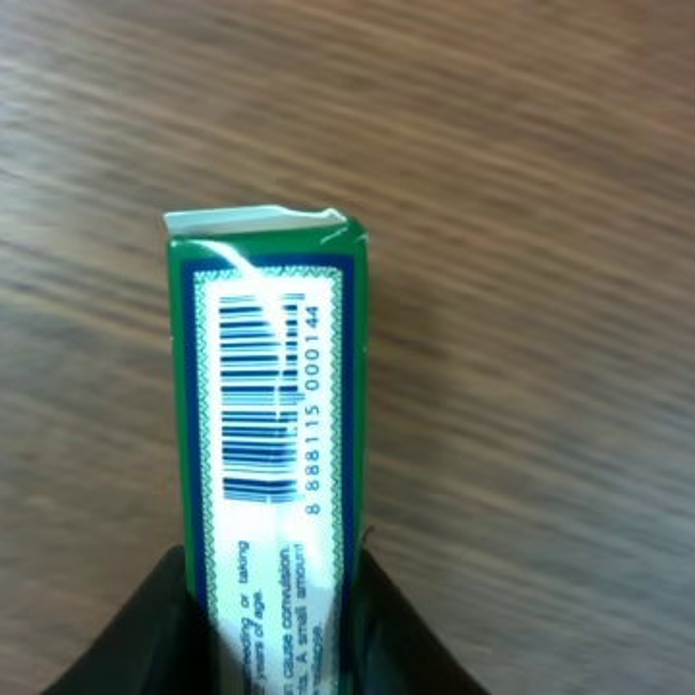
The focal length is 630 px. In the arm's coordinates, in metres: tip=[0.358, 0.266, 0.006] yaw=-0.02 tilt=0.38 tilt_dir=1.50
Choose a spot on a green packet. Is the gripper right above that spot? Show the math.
Green packet: pixel (265, 261)
Going straight down, the gripper lands at: (268, 575)
Error right in the image ≈ -0.001 m
Error up in the image ≈ 0.045 m
Image right, in the arm's axes = (cos(yaw), sin(yaw)) = (cos(-0.02), sin(-0.02)) = (1.000, -0.020)
Image up, in the arm's axes = (-sin(yaw), cos(yaw)) = (0.020, 1.000)
Move = error right × image right + error up × image up = -0.001 × (1.000, -0.020) + 0.045 × (0.020, 1.000) = (0.000, 0.045) m
Goal = tip + move = (0.358, 0.266) + (0.000, 0.045) = (0.358, 0.311) m
Length of the move = √(0.000² + 0.045²) = 0.045 m
Lined up (within 0.02 m)? 0.045 ≥ 0.02, so no
